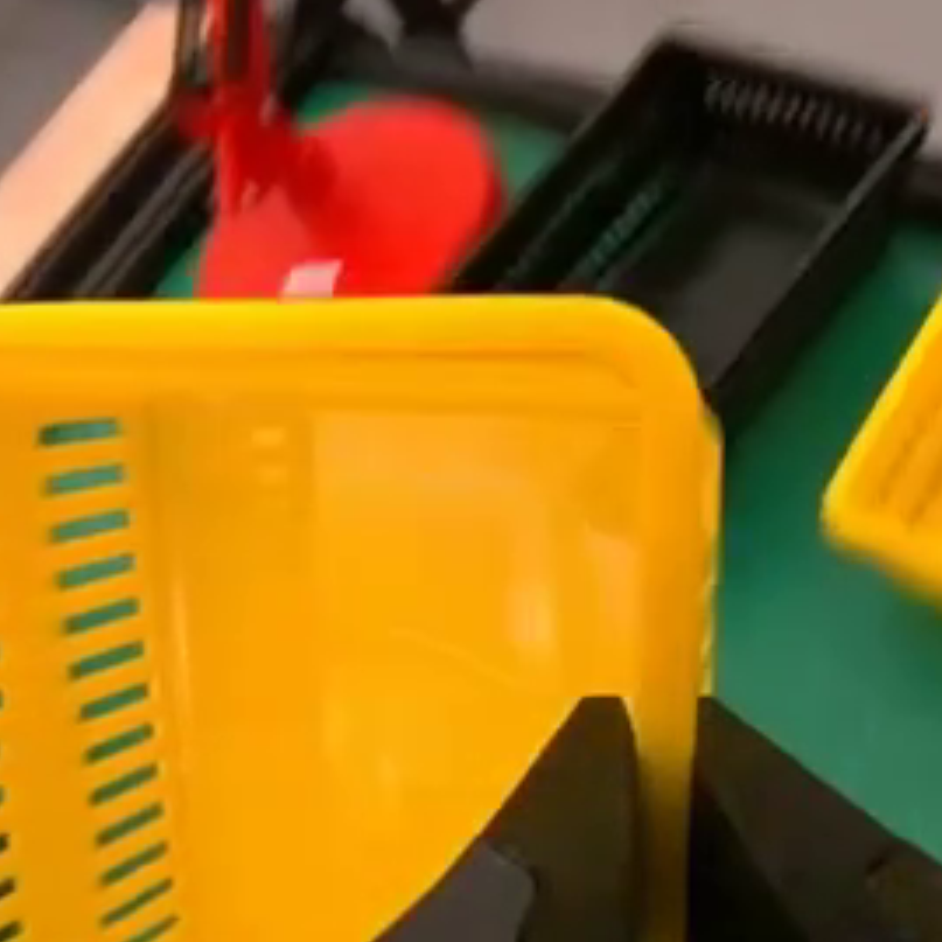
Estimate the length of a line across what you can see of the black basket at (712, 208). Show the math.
Physical size ≈ 11.2 cm
Edges: (573, 143), (861, 280)
Size in pixels = sqrt((861 - 573)^2 + (280 - 143)^2) = 319 px
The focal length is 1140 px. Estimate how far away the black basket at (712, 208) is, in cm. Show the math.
Distance from the camera = focal length * physical size / size in pixels = 1140 * 11.2 / 319 = 40.0 cm
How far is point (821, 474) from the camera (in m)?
0.37
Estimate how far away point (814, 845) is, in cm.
7.3
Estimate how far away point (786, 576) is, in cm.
35.5
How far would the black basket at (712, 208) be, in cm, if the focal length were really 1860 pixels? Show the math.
Distance from the camera = focal length * physical size / size in pixels = 1860 * 11.2 / 319 = 65.3 cm
